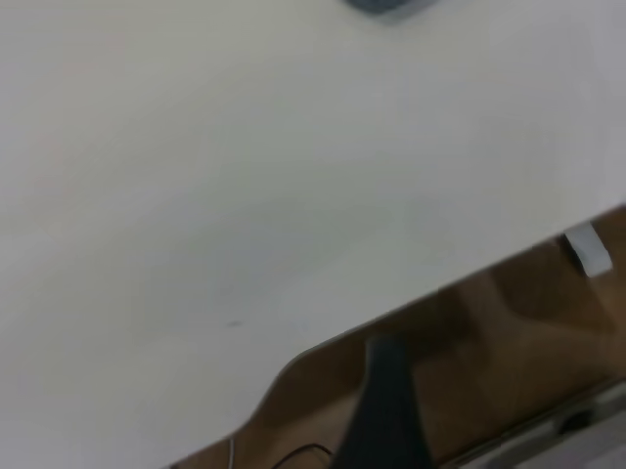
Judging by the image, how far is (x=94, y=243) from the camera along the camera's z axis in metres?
0.384

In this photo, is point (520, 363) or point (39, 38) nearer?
point (39, 38)

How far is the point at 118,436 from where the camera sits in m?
0.360

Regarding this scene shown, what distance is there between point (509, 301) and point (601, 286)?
17.8cm

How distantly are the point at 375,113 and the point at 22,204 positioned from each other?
237mm

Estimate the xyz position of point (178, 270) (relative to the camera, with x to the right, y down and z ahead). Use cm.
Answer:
(-9.1, 1.9, 38.7)

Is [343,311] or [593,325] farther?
[593,325]

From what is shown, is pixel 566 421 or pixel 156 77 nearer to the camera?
pixel 156 77

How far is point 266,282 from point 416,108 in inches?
6.22

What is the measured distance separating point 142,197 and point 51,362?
0.115 metres

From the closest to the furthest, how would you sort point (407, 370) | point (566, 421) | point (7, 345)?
point (407, 370)
point (7, 345)
point (566, 421)

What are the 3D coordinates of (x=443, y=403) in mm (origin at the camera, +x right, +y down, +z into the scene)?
(228, 300, 1110)

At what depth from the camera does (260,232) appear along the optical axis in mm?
393

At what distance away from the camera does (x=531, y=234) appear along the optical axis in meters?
0.382

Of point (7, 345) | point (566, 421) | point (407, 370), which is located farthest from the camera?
point (566, 421)

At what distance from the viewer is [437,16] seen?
43.8 centimetres

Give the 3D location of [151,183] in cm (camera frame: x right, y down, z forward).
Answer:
(-11.0, -3.8, 39.2)

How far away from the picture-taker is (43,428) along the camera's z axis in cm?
36.4

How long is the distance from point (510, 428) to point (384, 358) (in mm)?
1071

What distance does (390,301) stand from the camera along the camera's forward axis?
1.232 feet

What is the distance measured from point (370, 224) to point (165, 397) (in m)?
0.167

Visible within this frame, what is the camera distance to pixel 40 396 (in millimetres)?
367

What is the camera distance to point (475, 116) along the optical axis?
41.1 cm
